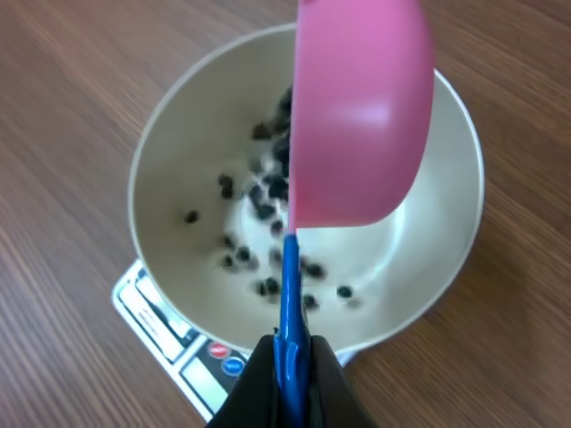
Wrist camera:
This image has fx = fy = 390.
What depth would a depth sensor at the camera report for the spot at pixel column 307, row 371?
0.074 meters.
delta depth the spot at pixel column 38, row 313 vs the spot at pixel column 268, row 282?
0.073 meters.
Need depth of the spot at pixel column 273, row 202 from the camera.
0.252 meters.
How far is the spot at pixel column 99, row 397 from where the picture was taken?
0.276 meters.
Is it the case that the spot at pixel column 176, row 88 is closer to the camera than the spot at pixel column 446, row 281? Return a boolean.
False
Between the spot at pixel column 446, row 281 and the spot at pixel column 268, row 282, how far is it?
0.110 meters.
